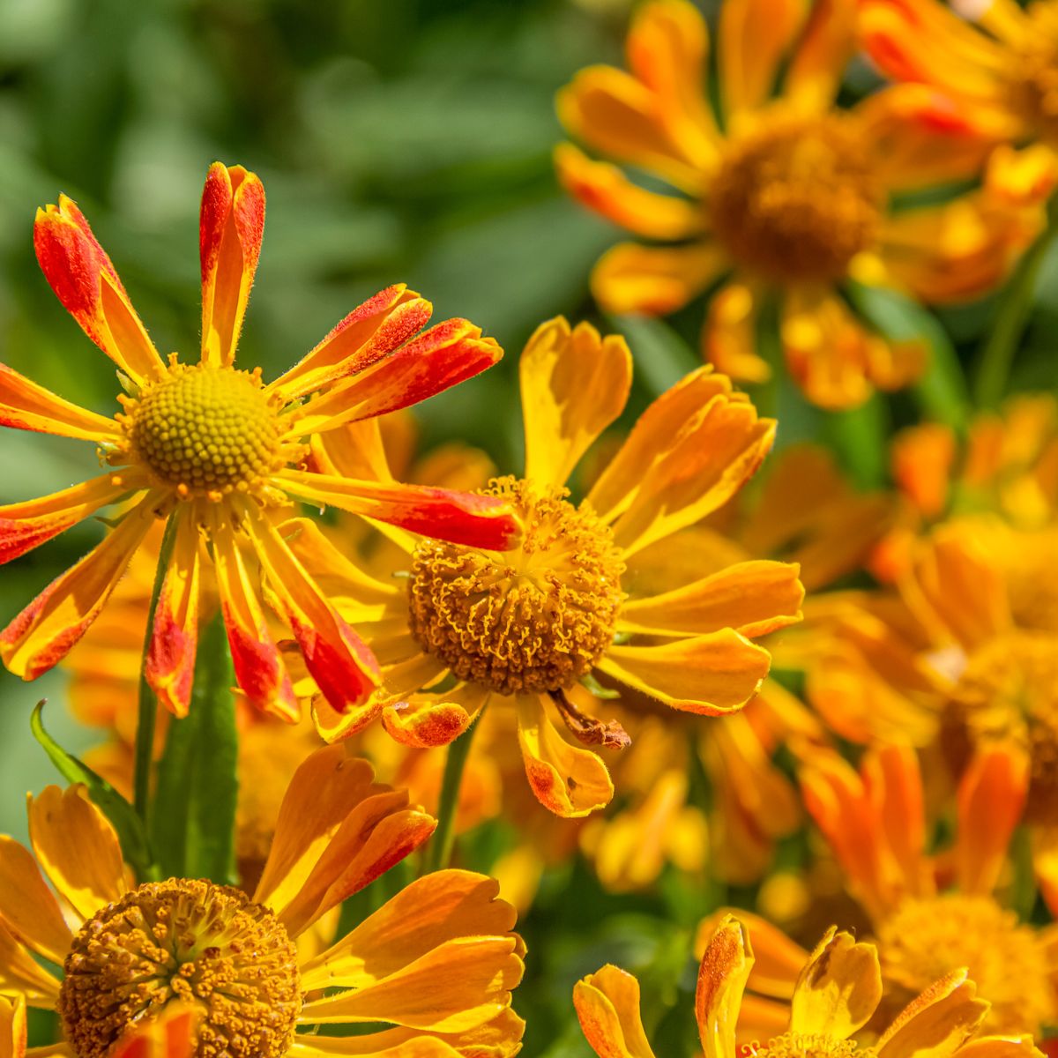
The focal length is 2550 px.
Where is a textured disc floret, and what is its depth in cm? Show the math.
Pixel: (520, 598)
Edge pixels: (421, 644), (618, 551)
Apparent size = √((618 - 421)² + (644 - 551)²) = 218 px
Actual size ≈ 1.9 cm
Distance from the camera = focal length · actual size / apparent size = 2550 · 1.9 / 218 = 22.2 cm
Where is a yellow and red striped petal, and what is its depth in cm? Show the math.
Pixel: (413, 508)
Edge pixels: (279, 478), (519, 531)
Apparent size = √((519 - 279)² + (531 - 478)²) = 246 px
Actual size ≈ 1.9 cm
Distance from the camera = focal length · actual size / apparent size = 2550 · 1.9 / 246 = 19.7 cm
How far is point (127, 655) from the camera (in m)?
0.274
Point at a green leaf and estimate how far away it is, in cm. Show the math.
Pixel: (201, 773)
Edge pixels: (190, 877), (218, 613)
Apparent size = √((218 - 190)² + (877 - 613)²) = 265 px
Actual size ≈ 2.2 cm
Distance from the camera = focal length · actual size / apparent size = 2550 · 2.2 / 265 = 21.2 cm
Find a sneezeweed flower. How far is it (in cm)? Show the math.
Pixel: (570, 572)
Edge pixels: (388, 729), (756, 416)
Apparent size = √((756 - 388)² + (729 - 416)²) = 483 px
Actual size ≈ 4.2 cm
Distance from the camera = focal length · actual size / apparent size = 2550 · 4.2 / 483 = 22.2 cm
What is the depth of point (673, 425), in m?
0.224
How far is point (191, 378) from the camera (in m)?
0.210
